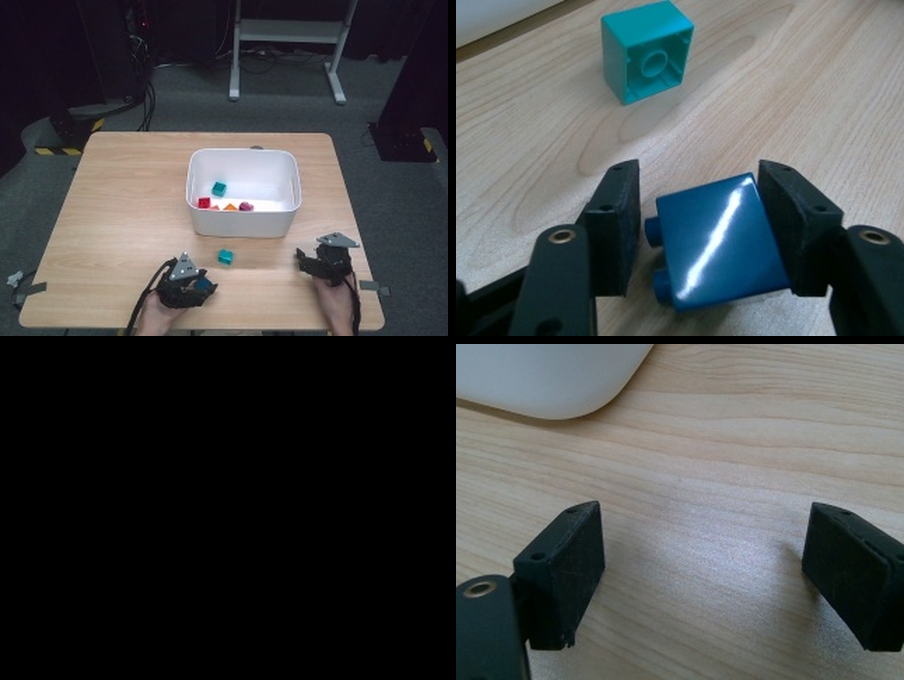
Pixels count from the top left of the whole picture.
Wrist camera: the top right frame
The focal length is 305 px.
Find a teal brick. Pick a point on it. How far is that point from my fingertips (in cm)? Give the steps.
Where the fingertips would meet: at (694, 188), depth ≈ 11.4 cm
Teal brick: at (646, 49), depth ≈ 11.7 cm
Ahead = object depth − fingertip depth = 11.7 − 11.4 = 0.3 cm
Right of the fingertips ≈ -1.8 cm
Down from the fingertips ≈ -5.3 cm
Distance = √(ahead² + right² + down²) = √(0.3² + (-1.8)² + (-5.3)²) = 5.6 cm
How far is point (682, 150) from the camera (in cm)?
12.7
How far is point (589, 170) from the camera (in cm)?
11.7
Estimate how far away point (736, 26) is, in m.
0.18
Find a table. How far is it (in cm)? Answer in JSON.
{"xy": [861, 105], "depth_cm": 15.7}
